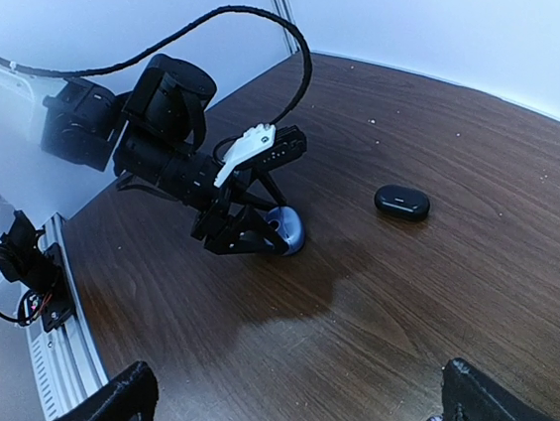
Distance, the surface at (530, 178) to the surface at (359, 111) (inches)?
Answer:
roughly 11.7 inches
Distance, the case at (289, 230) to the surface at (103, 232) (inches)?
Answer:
roughly 14.0 inches
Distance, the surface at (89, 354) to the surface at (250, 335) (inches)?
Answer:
roughly 9.3 inches
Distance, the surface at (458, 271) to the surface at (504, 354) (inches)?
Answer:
roughly 4.0 inches
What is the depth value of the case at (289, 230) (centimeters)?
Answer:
I'd estimate 38.5 centimeters.
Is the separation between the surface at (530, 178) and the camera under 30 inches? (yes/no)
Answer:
yes
